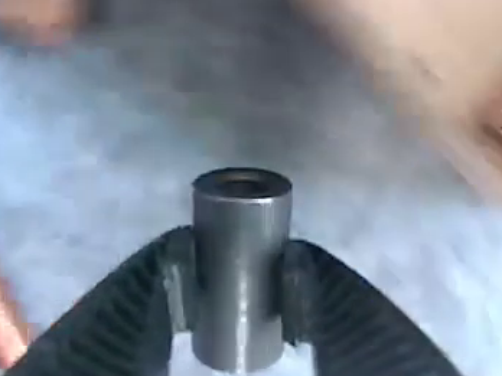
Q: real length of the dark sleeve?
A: 3.7cm.
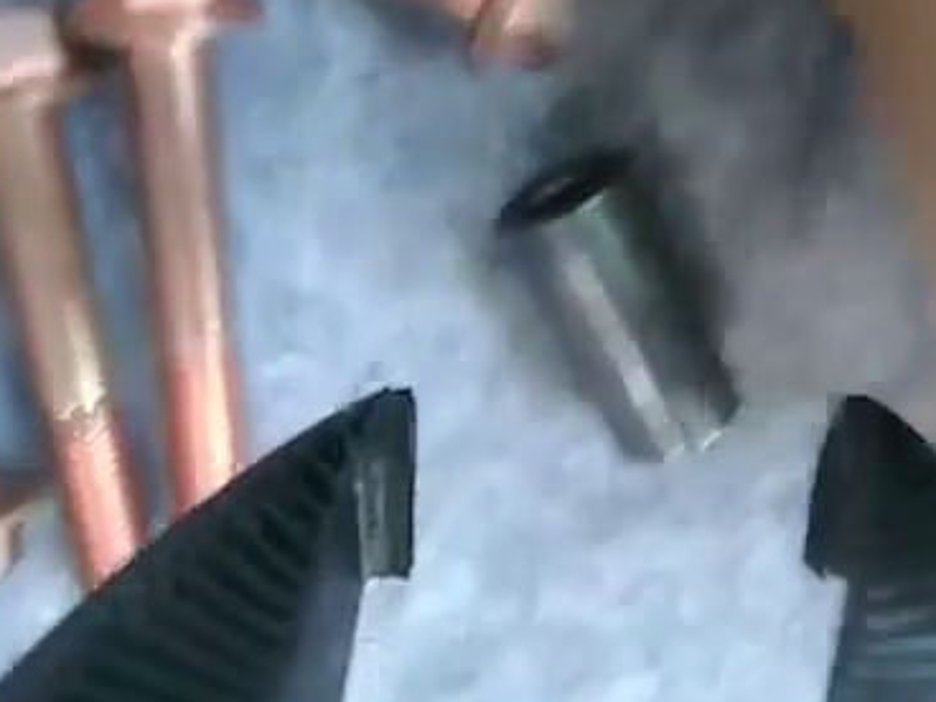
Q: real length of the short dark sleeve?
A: 4.2cm.
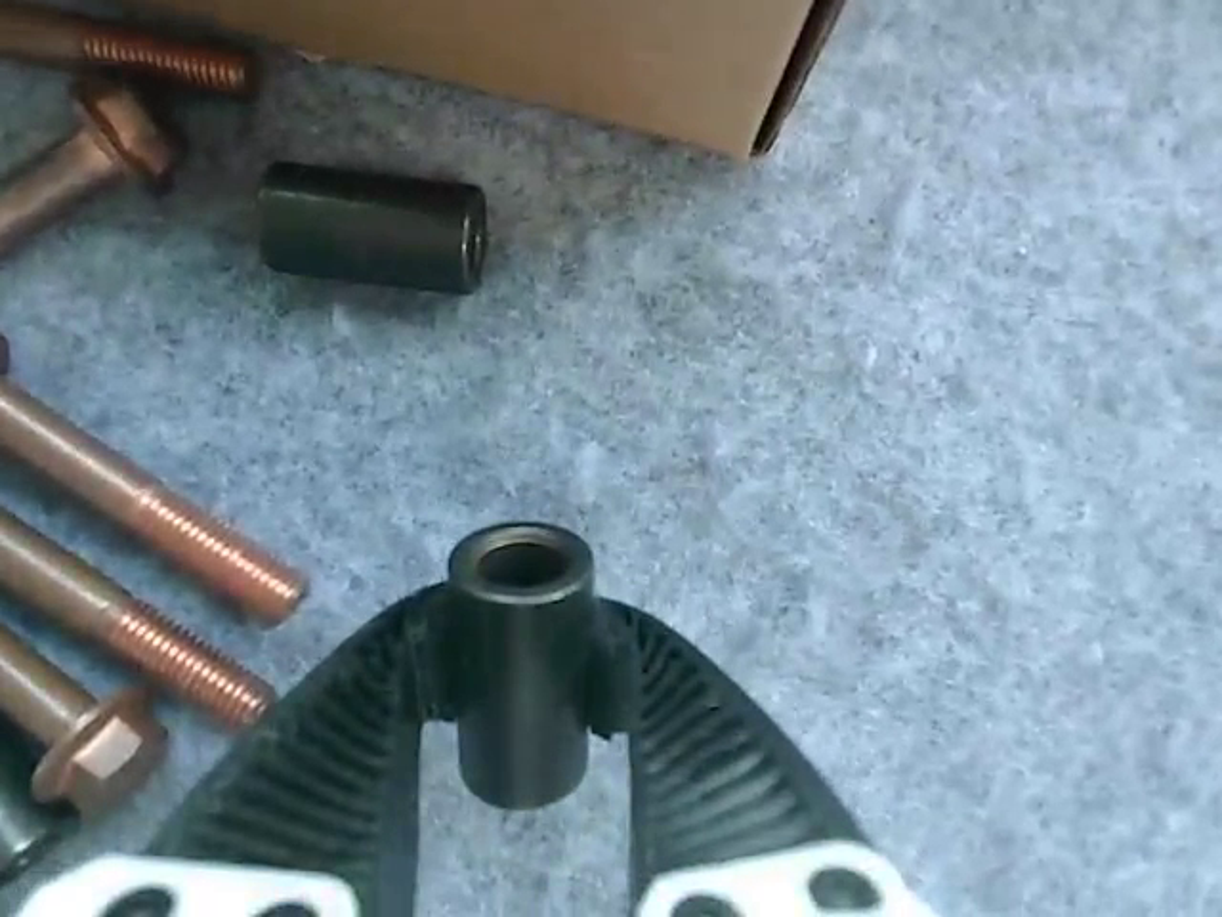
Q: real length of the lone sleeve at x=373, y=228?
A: 3.5cm.
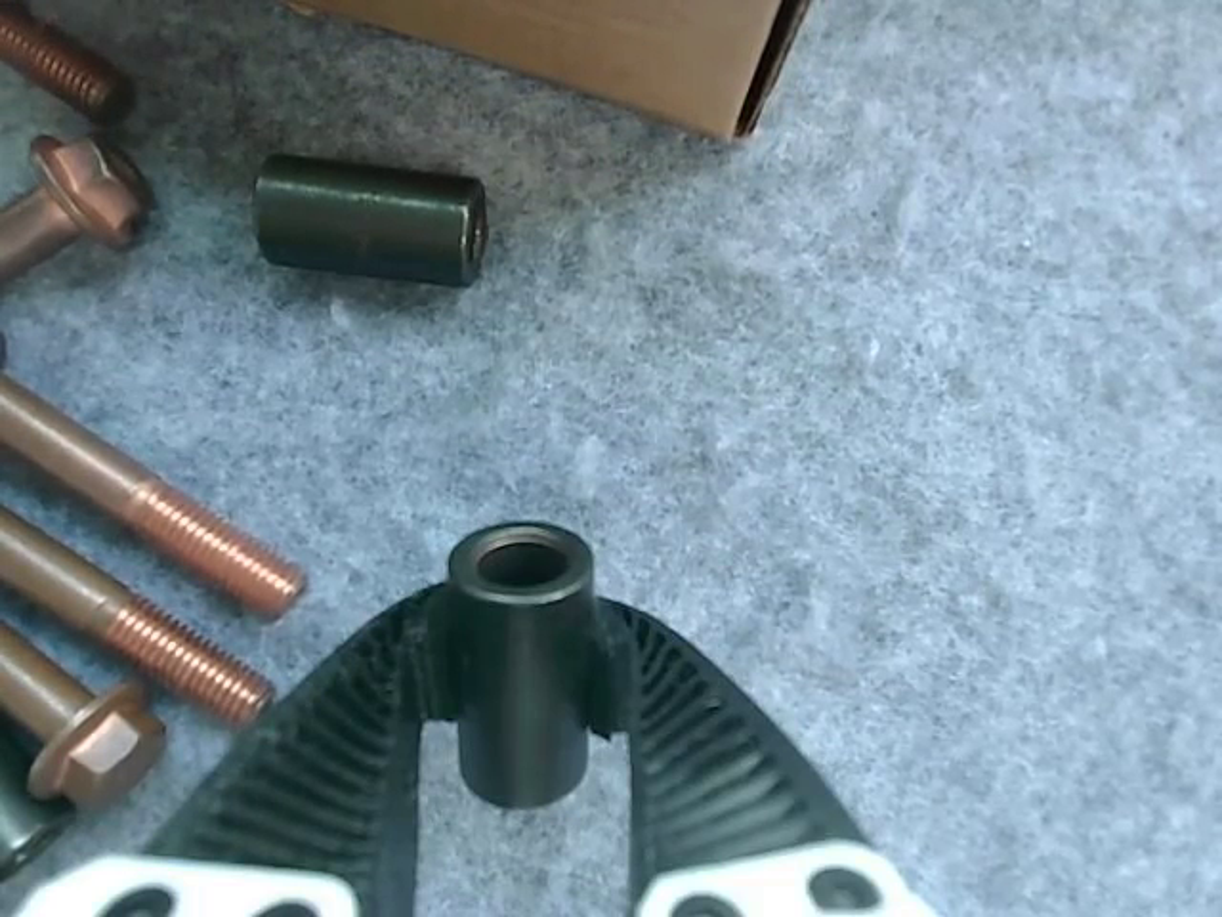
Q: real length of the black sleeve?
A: 3.8cm.
